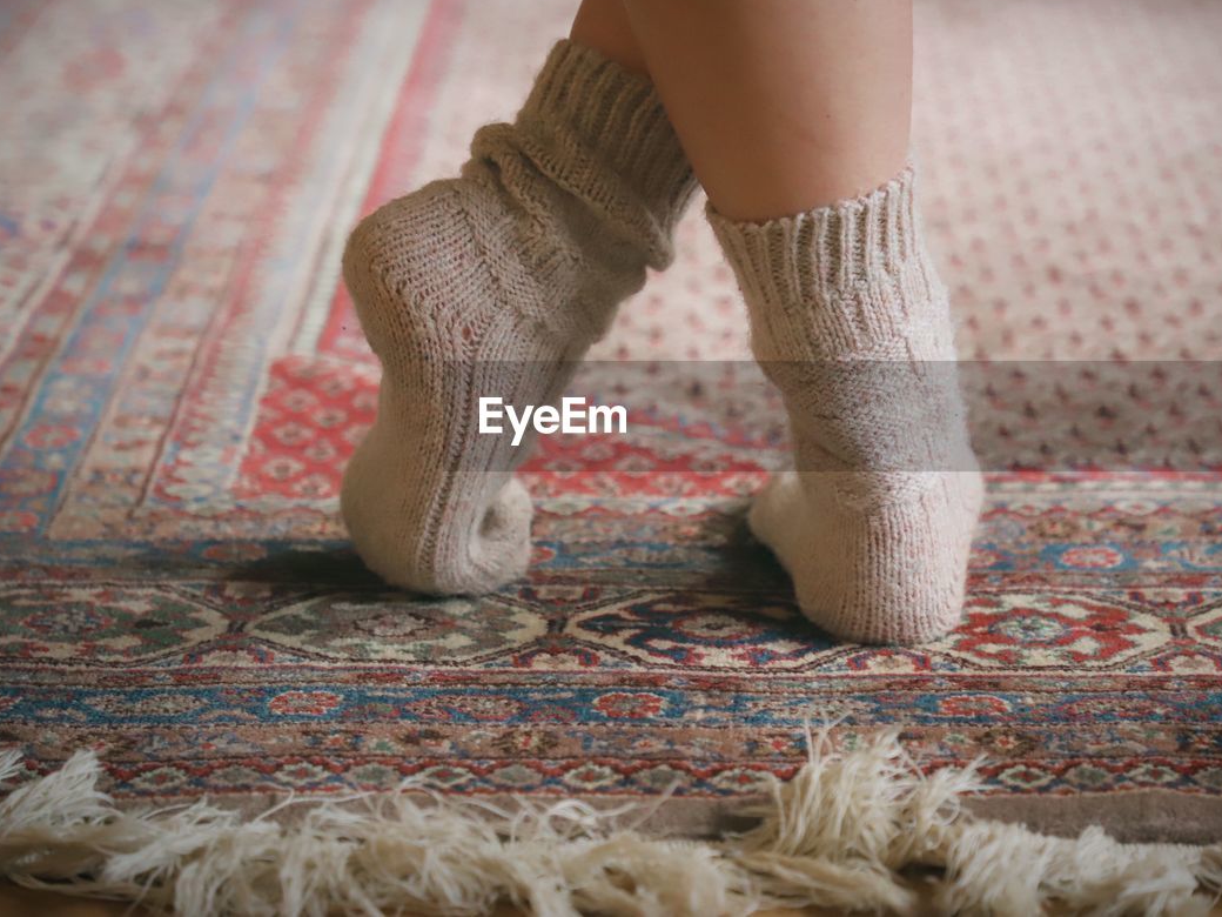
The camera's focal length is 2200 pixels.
**How far is the ribbed sock cuff at (x=833, y=273) located from the knitted wool sock at (x=497, y=312)? Measure in metres. Roughly is fine. Reply in plain English.**
From the ribbed sock cuff at (x=833, y=273) to the knitted wool sock at (x=497, y=312) it is 0.16 m.

**Does the gap between the lens and the knitted wool sock at (x=497, y=312) exceed 2 m? Return a boolean.**
false

**farther from camera: pixel (x=682, y=661) or pixel (x=562, y=467)? Reply in plain English.**
When pixel (x=682, y=661) and pixel (x=562, y=467) are compared by camera distance, the farther is pixel (x=562, y=467).

